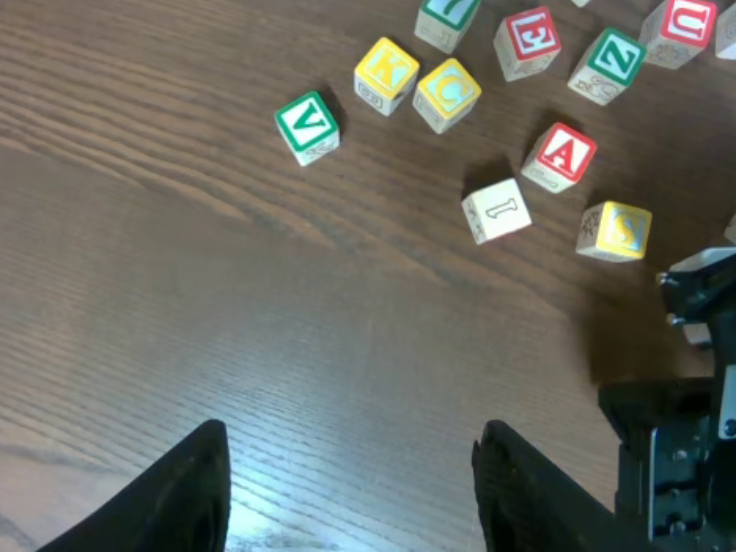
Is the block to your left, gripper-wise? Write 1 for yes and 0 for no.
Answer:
0
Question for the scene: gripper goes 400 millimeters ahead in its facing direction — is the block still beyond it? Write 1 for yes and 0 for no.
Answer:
0
